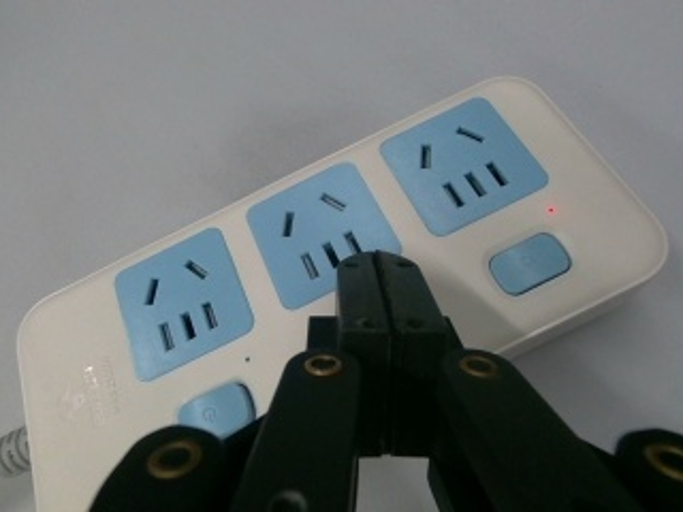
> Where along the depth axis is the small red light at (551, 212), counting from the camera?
Roughly 11.9cm
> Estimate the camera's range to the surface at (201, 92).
Roughly 19.2cm
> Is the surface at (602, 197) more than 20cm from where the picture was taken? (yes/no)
No
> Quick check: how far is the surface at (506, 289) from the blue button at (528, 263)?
Roughly 0.9cm
